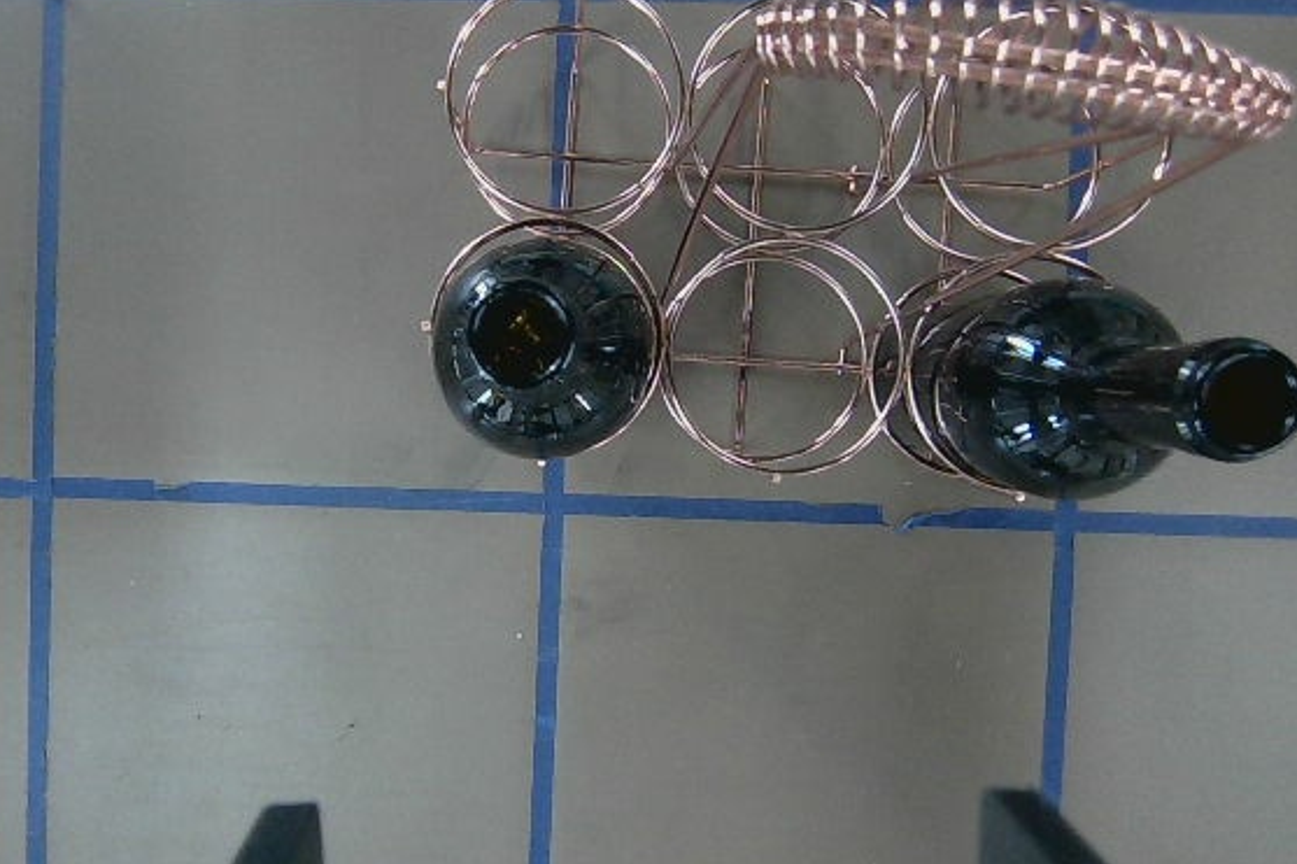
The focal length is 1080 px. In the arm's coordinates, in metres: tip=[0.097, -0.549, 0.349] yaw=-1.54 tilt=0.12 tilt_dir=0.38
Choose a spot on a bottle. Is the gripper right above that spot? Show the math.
Bottle: at (1058, 387)
Spot straight below the gripper: (623, 560)
Gap right in the picture ≈ 0.128 m
Gap up in the picture ≈ 0.070 m
Picture right, in the arm's axes = (cos(yaw), sin(yaw)) = (cos(-1.54), sin(-1.54)) = (0.031, -1.000)
Picture up, in the arm's axes = (-sin(yaw), cos(yaw)) = (1.000, 0.031)
Move = gap right × picture right + gap up × picture up = 0.128 × (0.031, -1.000) + 0.070 × (1.000, 0.031) = (0.074, -0.126) m
Target = tip + move = (0.097, -0.549) + (0.074, -0.126) = (0.171, -0.675) m
Distance to move = √(0.074² + (-0.126)²) = 0.146 m
Lined up (within 0.02 m)? 0.146 ≥ 0.02, so no
